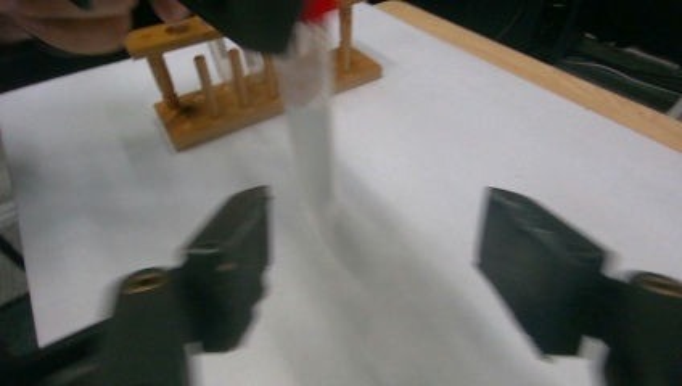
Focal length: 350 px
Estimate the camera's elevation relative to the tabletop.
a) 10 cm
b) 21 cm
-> b
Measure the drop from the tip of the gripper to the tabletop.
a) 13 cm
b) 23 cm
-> a
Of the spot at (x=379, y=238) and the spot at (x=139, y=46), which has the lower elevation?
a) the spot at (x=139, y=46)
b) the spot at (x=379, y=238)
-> b
